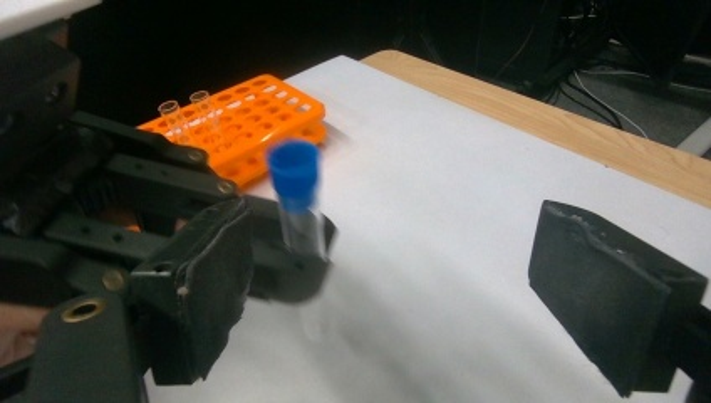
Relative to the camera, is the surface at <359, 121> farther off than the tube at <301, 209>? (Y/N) Y
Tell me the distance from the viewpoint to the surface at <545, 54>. 138.5 centimeters
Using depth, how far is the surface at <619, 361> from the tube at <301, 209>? 8.6 centimeters
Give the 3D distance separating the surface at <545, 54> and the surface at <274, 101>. 136.7 centimeters
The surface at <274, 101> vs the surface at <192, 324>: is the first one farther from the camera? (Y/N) Y
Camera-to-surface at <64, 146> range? 13.6 centimeters
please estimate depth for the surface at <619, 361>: 6.6 centimeters
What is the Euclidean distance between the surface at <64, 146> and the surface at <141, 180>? 2.9 centimeters
